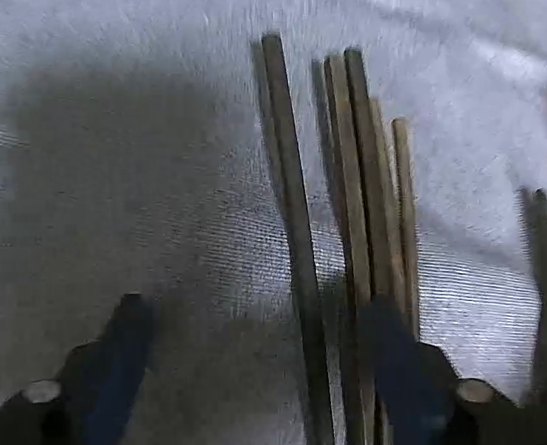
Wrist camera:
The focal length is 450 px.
Question: ok so pixel (276, 414) and pixel (386, 80), which one is further away from the camera in this shot
Tell me briefly.
Answer: Pixel (386, 80), I'd say.

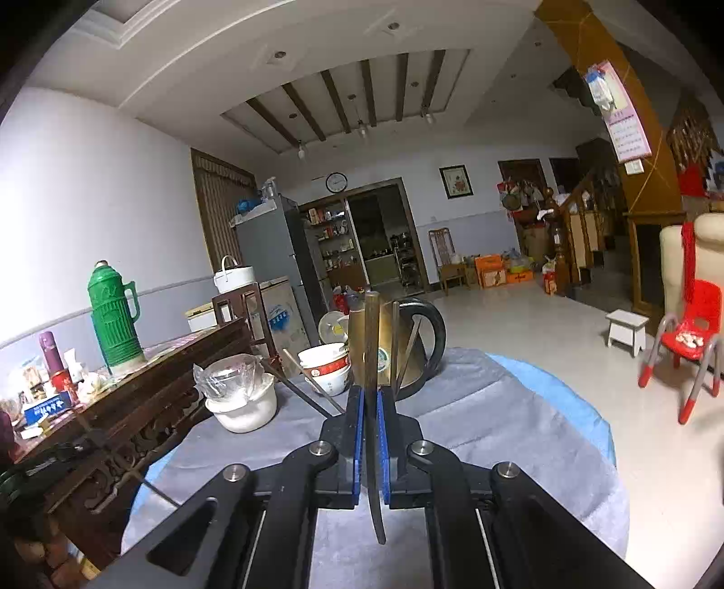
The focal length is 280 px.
Question: ok so pixel (200, 156) and pixel (463, 421), which one is further away from the camera in this shot
Tell me briefly.
Answer: Pixel (200, 156), I'd say.

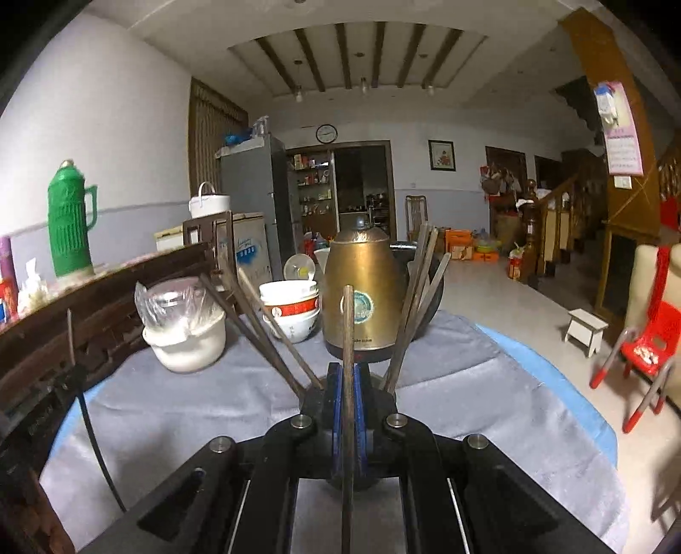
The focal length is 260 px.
Question: ok so pixel (544, 271) and pixel (329, 326), which one is further away from the camera in this shot
Tell me briefly.
Answer: Pixel (544, 271), I'd say.

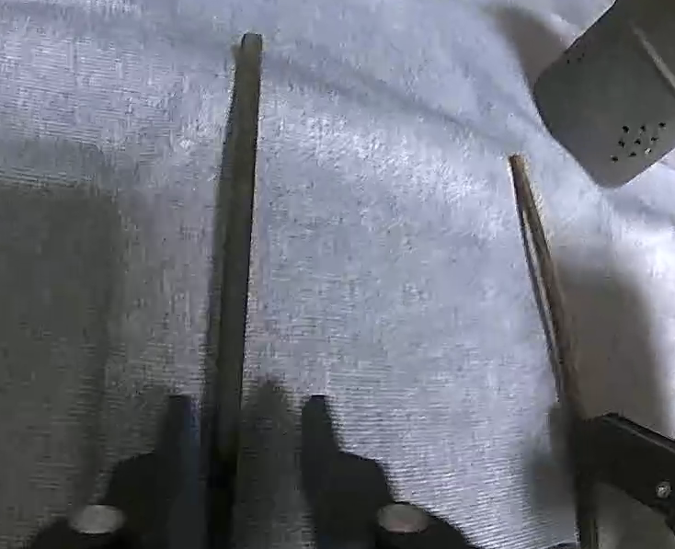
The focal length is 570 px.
Question: ok so pixel (294, 24) and pixel (146, 538), which one is further away from the camera in this shot
Tell me briefly.
Answer: Pixel (294, 24), I'd say.

